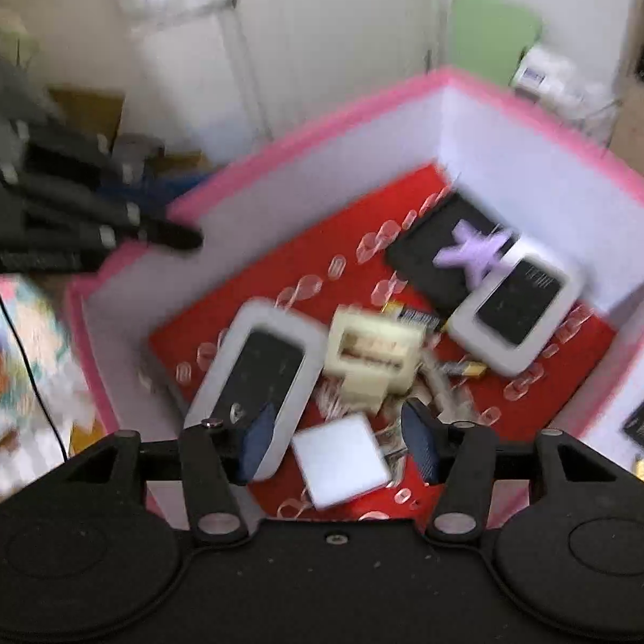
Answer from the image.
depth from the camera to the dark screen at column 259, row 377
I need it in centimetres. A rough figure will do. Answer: Around 23cm.
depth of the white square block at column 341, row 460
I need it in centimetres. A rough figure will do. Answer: Around 21cm.
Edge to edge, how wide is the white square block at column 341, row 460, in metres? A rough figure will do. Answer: It measures about 0.04m.
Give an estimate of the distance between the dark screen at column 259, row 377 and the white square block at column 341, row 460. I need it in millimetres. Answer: 68mm
